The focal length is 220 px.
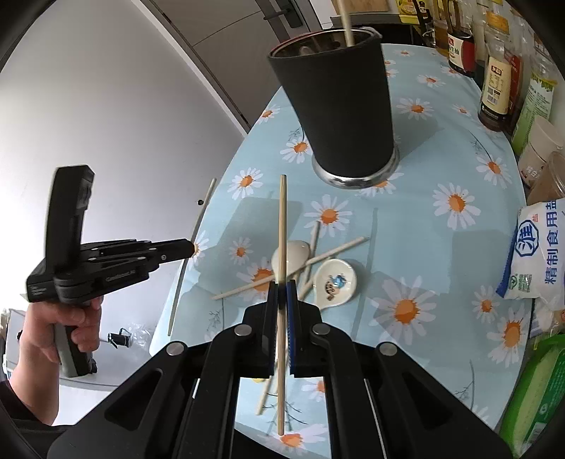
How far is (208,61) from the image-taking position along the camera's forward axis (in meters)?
1.076

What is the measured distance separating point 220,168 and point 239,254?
158.1cm

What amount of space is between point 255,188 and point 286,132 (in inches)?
4.73

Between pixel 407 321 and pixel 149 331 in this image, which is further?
pixel 149 331

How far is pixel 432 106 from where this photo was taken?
0.243 meters

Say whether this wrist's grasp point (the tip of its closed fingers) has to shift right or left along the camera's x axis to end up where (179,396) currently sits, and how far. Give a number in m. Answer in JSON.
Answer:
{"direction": "left", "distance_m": 0.033}

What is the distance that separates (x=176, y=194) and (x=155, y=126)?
50.5 centimetres

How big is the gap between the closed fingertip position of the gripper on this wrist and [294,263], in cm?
10.1

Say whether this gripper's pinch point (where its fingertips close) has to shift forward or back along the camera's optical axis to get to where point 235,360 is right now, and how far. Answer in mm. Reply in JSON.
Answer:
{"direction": "back", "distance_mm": 66}

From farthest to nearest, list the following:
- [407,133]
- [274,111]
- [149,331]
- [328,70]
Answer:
[149,331] > [274,111] > [407,133] > [328,70]

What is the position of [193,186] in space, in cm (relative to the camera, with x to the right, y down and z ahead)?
(-64.6, -35.1, 149.7)

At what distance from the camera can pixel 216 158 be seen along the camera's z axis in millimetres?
1614

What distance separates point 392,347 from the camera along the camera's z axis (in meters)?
0.064

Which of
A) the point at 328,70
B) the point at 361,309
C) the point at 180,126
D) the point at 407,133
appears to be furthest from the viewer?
the point at 180,126

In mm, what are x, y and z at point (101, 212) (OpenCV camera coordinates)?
(-1037, -123, 937)

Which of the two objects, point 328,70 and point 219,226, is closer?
point 328,70

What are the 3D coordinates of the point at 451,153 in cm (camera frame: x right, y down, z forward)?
(22.3, -10.5, 20.3)

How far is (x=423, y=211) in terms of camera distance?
0.195 meters

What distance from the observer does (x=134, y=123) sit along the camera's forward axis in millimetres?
969

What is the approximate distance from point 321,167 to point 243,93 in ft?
4.788

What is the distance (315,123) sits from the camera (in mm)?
188

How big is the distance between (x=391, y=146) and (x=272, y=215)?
0.171 m

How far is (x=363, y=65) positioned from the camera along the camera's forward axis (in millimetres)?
120

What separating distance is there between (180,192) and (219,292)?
1.372 m

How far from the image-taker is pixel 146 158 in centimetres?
112.1

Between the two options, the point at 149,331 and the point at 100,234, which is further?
the point at 149,331

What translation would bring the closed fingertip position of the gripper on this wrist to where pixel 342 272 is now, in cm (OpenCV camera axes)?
(5.7, 0.0, 6.9)
